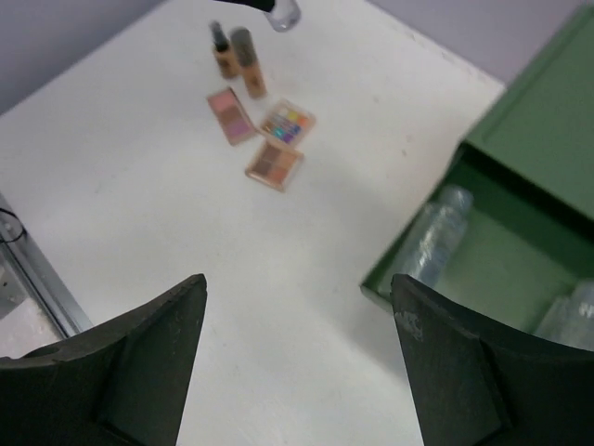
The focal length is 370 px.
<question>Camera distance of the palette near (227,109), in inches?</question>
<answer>23.6</answer>
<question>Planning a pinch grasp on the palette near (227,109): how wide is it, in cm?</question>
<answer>4.4</answer>
